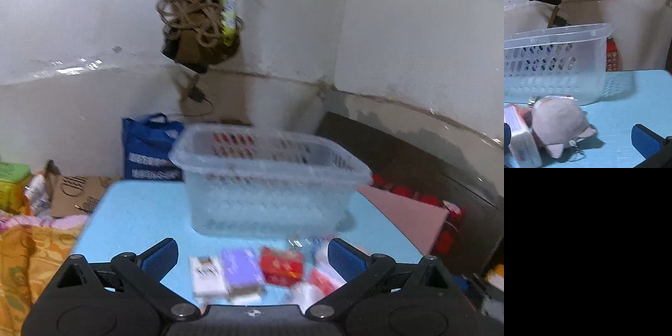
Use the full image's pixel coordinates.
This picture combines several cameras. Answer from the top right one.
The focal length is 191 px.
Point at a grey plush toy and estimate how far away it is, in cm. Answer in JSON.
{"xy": [560, 124], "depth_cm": 20.4}
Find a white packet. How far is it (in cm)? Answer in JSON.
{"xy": [523, 142], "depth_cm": 17.7}
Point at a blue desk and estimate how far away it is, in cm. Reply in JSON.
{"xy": [638, 93], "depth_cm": 34.3}
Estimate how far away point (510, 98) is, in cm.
36.6
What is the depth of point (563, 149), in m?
0.198
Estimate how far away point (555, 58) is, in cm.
29.6
